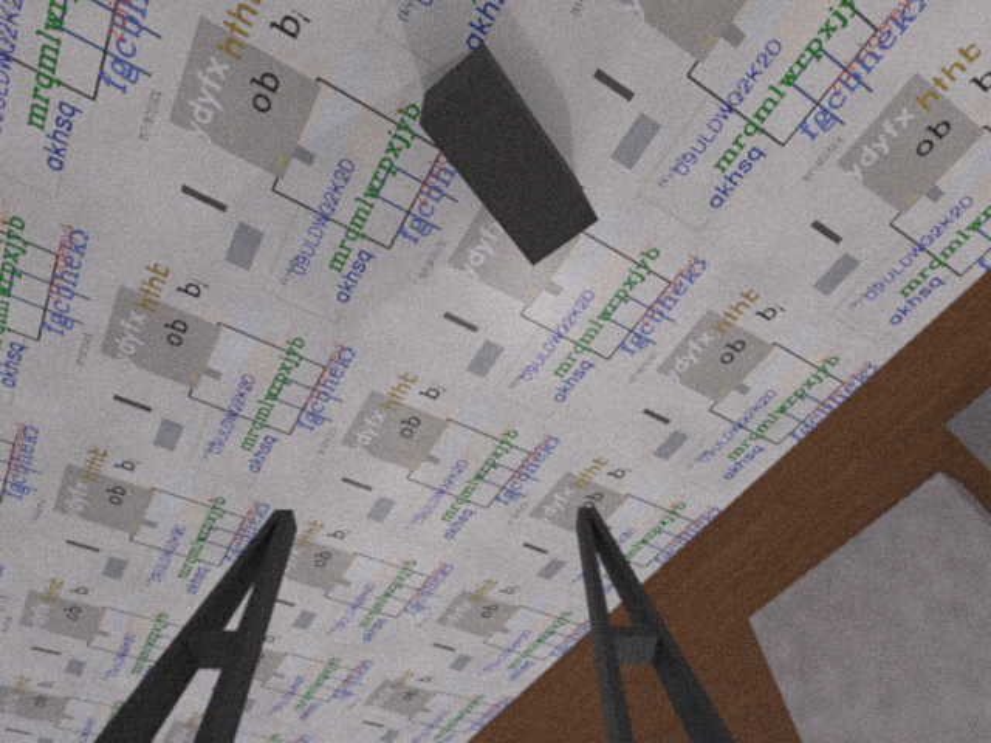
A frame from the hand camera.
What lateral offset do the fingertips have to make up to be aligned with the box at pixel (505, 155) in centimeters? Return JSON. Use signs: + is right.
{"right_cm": 1.9}

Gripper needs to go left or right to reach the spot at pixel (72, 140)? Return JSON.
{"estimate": "left"}

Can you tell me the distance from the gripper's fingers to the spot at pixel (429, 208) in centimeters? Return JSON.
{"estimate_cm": 24.0}

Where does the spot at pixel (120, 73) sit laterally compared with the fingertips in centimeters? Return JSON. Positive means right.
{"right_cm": -15.9}

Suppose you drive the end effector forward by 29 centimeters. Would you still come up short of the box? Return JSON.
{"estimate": false}

